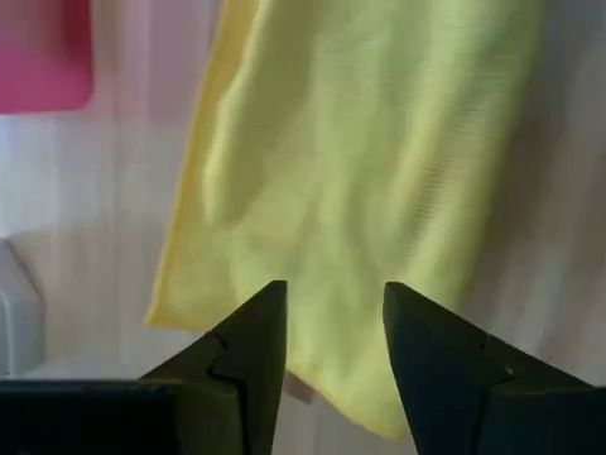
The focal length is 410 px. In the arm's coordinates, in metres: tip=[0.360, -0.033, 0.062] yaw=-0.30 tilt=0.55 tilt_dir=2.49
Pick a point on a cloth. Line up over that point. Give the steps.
Cloth: pixel (360, 99)
Where the gripper would land: (412, 255)
Offset right in the picture ~ -0.024 m
Offset up in the picture ~ 0.062 m
Picture right, in the arm's axes = (cos(yaw), sin(yaw)) = (cos(-0.30), sin(-0.30)) = (0.955, -0.296)
Picture up, in the arm's axes = (-sin(yaw), cos(yaw)) = (0.296, 0.955)
Move = offset right * picture right + offset up * picture up = -0.024 * (0.955, -0.296) + 0.062 * (0.296, 0.955) = (-0.005, 0.066) m
New position = tip + move = (0.360, -0.033) + (-0.005, 0.066) = (0.355, 0.033) m
Distance to move = sqrt((-0.005)**2 + 0.066**2) = 0.066 m
Lined up before moving (within 0.02 m)? 0.066 >= 0.02, so no
